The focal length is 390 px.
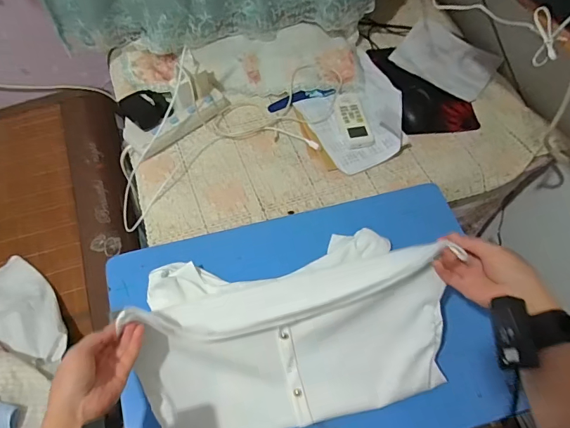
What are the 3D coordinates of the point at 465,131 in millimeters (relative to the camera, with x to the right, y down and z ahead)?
(369, -163, 857)

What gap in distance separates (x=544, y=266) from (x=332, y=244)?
23.19 inches

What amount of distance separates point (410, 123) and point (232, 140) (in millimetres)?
368

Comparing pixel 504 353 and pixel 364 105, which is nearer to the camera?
pixel 504 353

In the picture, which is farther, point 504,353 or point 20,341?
point 20,341

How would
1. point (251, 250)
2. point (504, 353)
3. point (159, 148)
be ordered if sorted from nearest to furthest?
point (504, 353) → point (251, 250) → point (159, 148)

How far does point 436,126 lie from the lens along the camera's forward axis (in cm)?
84.4

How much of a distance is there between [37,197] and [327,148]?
33.75 inches

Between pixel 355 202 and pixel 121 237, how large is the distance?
658 mm

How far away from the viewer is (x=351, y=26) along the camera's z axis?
927 mm

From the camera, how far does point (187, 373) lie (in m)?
0.508

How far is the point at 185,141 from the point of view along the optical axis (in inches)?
31.53

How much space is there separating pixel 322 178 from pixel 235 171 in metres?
0.168

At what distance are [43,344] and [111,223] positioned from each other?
1.194 feet

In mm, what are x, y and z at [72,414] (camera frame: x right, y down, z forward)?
(-204, 192, 348)

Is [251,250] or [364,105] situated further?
[364,105]

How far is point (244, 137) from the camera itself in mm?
812

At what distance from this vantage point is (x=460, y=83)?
0.923 metres

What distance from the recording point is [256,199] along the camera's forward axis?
2.416 ft

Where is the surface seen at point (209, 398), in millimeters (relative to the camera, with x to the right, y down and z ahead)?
(-103, 251, 505)

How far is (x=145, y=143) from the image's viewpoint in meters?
0.746

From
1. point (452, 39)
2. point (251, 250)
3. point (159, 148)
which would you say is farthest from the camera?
point (452, 39)

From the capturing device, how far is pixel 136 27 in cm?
84.9
